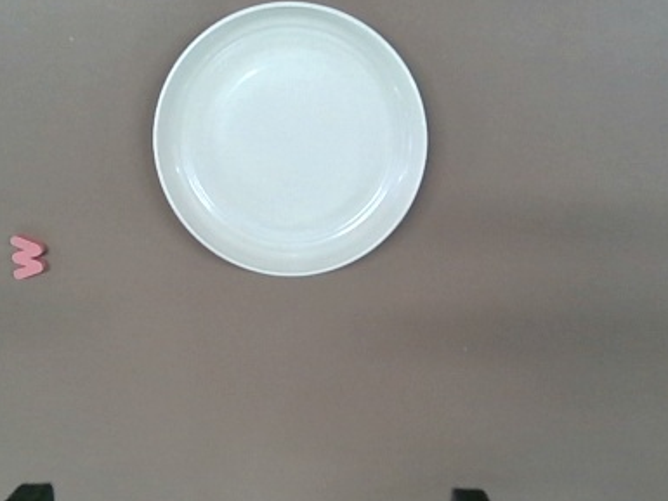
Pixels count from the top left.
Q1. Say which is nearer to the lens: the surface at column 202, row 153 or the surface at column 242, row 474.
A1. surface at column 202, row 153

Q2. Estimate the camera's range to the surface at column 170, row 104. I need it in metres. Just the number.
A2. 0.480

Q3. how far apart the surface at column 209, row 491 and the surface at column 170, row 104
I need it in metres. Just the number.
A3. 0.342

